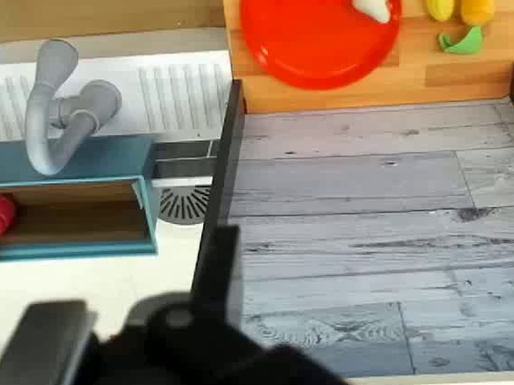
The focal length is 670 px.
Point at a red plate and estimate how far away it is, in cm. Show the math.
Position in the image: (317, 44)
Endpoints: (241, 10), (400, 10)
Apparent size = 400 - 241 = 159 px
Actual size ≈ 17.5 cm
Depth = focal length * actual size / apparent size = 670 * 17.5 / 159 = 73.7 cm
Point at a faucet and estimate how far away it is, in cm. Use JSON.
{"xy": [78, 112], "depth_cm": 72.7}
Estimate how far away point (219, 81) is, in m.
0.78
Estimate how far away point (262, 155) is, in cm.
71.7
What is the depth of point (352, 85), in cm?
78.3
